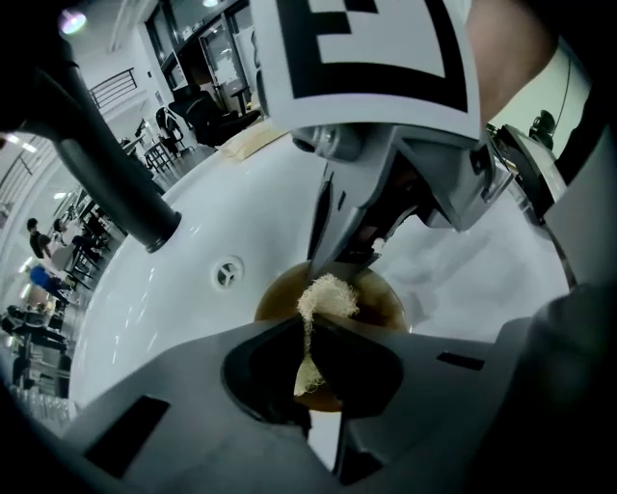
1. Please report the distance between the lens and pixel [296, 156].
around 15.9 cm
2. Checking: how far is pixel [205, 269] from my camera right now?
around 9.2 cm
3. From the camera, how far is pixel [357, 170]?
around 6.2 cm
4. Please compute the straight-line distance between pixel [357, 170] and pixel [243, 226].
around 9.8 cm
5. What's the range from the camera to pixel [215, 184]?
around 12.8 cm
6. What's the straight distance from pixel [296, 156] over to pixel [181, 240]?
around 14.8 cm
7. From the camera, how far is pixel [243, 226]?
around 11.9 cm
8. Need depth of pixel [228, 158] from the camera.
around 15.2 cm
